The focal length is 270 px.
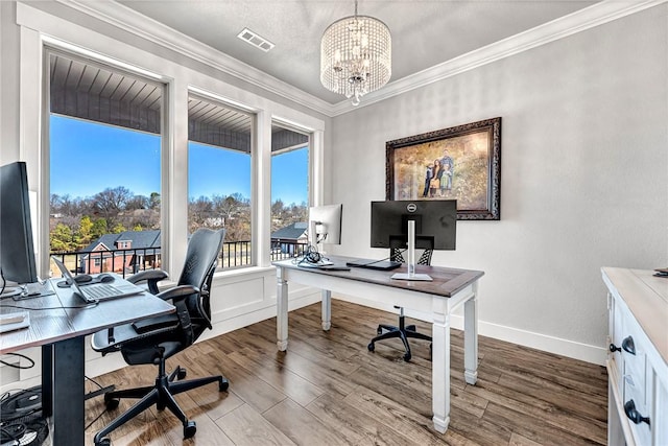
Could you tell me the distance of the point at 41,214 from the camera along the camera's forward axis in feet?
6.54

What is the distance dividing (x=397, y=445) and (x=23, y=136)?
3.01 metres

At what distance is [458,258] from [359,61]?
220 cm

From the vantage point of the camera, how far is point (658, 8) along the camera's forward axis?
2.02 meters

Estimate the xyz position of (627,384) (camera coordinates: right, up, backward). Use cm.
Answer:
(103, -57, -96)

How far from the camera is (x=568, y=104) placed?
2.37 meters

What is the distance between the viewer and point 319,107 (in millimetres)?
3979

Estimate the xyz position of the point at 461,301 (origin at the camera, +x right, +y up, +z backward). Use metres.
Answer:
(0.82, -0.50, -1.77)

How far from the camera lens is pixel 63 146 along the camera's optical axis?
83.7 inches

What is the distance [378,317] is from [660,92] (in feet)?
10.2

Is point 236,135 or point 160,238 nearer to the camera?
point 160,238

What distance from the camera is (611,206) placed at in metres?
2.20

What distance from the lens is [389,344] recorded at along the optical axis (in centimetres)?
265

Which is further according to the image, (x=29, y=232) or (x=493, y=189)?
(x=493, y=189)

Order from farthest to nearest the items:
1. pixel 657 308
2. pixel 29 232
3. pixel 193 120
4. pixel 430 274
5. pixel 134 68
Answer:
pixel 193 120, pixel 134 68, pixel 430 274, pixel 29 232, pixel 657 308

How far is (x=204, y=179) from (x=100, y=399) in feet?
6.54

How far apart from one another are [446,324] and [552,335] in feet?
5.47

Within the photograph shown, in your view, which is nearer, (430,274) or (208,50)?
(430,274)

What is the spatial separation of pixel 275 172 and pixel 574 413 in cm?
349

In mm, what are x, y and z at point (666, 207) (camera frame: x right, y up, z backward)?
(2422, 114, -2002)

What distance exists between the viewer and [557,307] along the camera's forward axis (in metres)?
2.42

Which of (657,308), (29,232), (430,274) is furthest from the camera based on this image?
(430,274)

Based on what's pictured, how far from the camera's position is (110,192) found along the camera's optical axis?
7.70 ft
